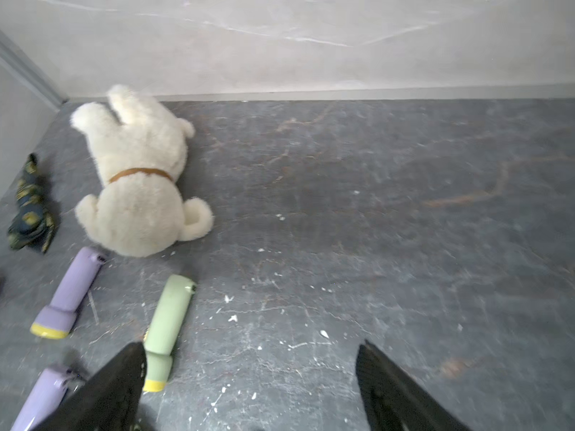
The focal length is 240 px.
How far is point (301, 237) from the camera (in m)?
0.323
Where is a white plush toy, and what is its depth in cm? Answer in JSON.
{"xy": [138, 217], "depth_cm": 30.0}
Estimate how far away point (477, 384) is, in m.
0.227
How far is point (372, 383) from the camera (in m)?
0.082
